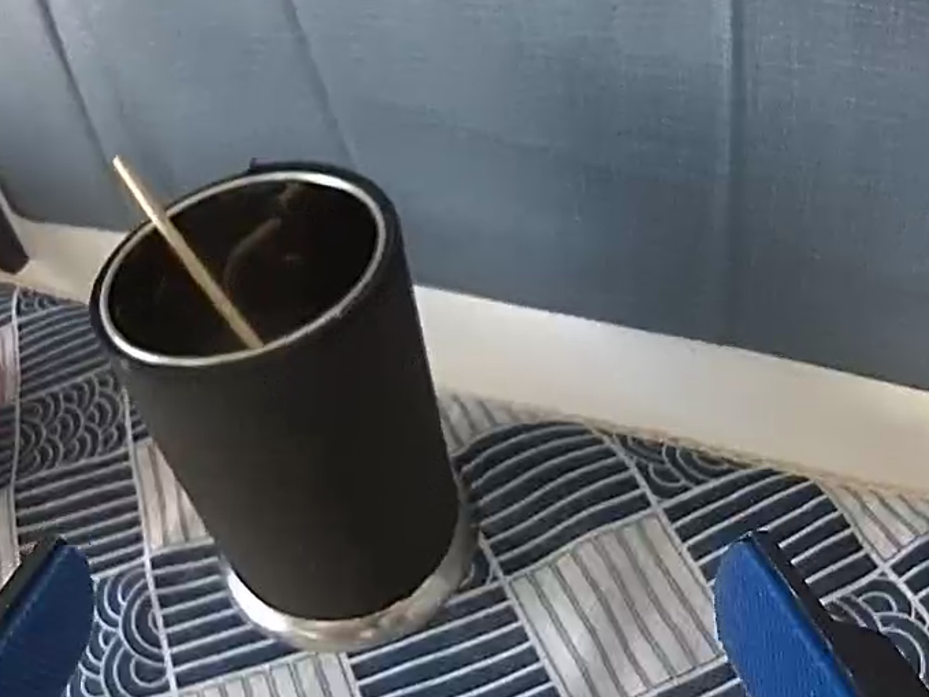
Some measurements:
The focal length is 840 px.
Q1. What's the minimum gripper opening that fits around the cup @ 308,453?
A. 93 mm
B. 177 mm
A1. A

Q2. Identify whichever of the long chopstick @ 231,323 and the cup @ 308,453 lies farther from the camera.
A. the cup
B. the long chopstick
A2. B

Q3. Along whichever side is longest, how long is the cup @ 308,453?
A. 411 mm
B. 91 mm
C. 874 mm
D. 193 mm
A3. D

